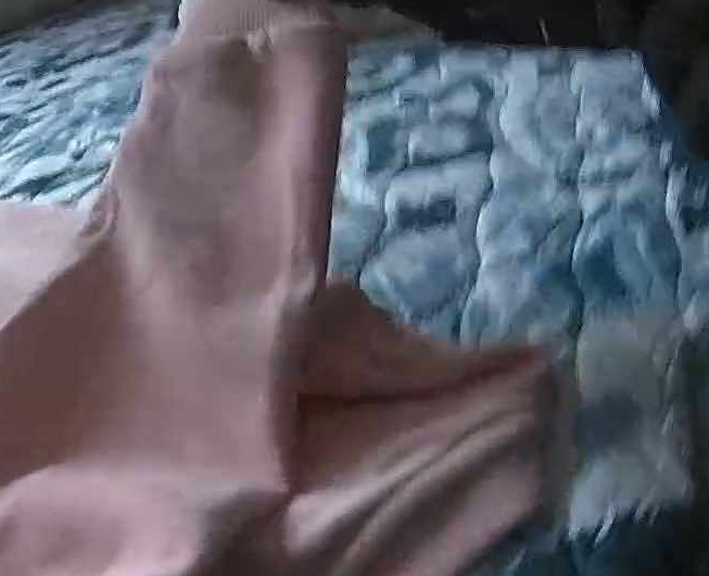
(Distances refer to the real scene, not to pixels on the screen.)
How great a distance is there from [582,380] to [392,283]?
84 mm

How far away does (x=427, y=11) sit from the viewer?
0.28m

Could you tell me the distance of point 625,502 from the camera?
0.21 metres

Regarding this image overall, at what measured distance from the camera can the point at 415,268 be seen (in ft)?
1.02

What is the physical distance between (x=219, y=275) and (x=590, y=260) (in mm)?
149

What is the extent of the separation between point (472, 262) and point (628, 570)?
5.59 inches

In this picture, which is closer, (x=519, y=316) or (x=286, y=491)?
(x=286, y=491)

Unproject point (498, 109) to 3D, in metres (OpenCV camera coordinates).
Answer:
(0.082, -0.100, 0.440)

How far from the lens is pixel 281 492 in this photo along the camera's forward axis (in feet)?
0.69

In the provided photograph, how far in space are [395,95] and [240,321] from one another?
0.28 metres

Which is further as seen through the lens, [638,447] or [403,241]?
[403,241]

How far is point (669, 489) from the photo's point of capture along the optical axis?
0.22m

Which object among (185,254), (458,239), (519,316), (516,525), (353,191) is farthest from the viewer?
(353,191)

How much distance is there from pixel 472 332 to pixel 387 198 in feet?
0.34

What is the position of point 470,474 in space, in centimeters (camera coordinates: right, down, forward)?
(3.3, 4.9, 21.7)

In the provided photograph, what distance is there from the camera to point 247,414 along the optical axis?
224mm

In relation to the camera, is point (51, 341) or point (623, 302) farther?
point (623, 302)

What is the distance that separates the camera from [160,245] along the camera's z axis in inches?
9.63

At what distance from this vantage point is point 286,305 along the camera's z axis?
237 millimetres

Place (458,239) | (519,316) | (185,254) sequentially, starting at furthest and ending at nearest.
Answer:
(458,239) > (519,316) > (185,254)

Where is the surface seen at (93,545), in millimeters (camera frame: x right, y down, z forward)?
(-65, 65, 191)

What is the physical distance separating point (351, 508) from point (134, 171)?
0.13m

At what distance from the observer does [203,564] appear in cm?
17.8
